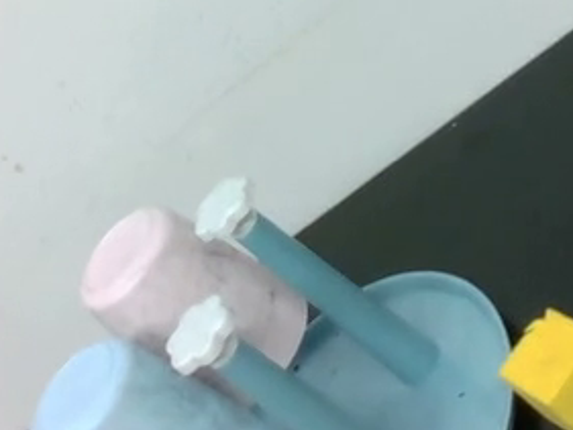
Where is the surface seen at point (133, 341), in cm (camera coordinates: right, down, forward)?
(-5.3, 4.4, 42.8)

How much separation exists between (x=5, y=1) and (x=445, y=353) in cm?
23.7

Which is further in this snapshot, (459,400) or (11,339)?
(11,339)

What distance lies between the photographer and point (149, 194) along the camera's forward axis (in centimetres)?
59.2

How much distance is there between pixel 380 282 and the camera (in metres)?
0.514

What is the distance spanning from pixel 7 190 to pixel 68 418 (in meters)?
0.202

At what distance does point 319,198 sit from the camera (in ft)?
1.976

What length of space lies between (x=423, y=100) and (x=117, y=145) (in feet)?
0.473

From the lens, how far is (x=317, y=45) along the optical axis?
21.63 inches

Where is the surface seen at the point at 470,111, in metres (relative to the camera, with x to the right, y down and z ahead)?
(0.085, -0.048, 0.564)

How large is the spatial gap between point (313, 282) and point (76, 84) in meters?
0.169

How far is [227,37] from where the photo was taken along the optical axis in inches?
21.40

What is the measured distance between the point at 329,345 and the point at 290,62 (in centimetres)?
13.0

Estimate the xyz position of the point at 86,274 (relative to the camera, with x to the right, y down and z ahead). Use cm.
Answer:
(-7.4, 2.2, 45.7)

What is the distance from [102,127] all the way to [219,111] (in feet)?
0.177

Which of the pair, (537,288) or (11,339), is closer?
(537,288)

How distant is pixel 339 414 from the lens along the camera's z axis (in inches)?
16.88

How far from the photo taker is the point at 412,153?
0.575 metres

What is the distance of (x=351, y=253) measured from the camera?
56.0cm

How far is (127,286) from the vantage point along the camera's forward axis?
431 millimetres
